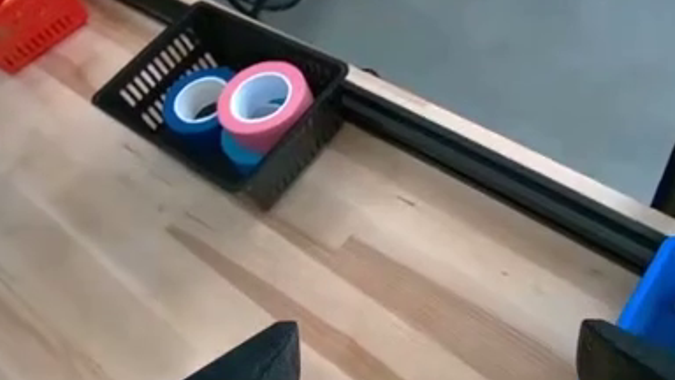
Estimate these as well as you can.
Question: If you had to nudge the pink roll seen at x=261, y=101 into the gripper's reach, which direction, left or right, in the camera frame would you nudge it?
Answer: Right

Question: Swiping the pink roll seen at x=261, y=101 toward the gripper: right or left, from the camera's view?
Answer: Right

